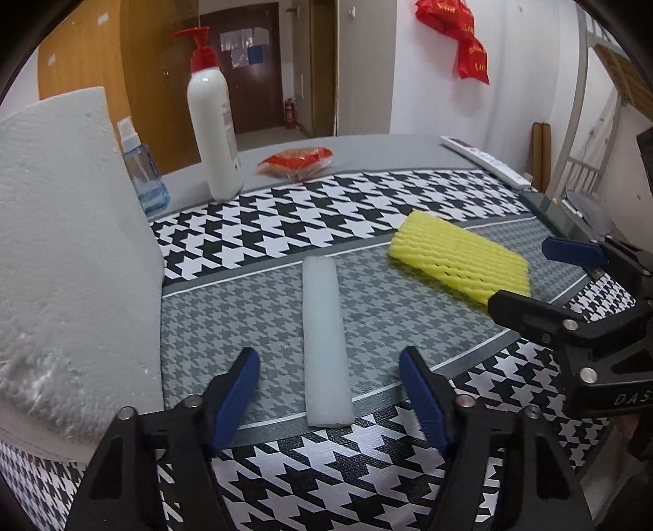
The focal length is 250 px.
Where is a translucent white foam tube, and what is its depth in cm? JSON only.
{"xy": [327, 391], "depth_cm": 11.1}
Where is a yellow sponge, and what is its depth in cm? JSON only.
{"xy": [474, 266], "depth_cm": 15.5}
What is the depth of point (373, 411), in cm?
11.2
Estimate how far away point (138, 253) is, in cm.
12.0
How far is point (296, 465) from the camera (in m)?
0.095
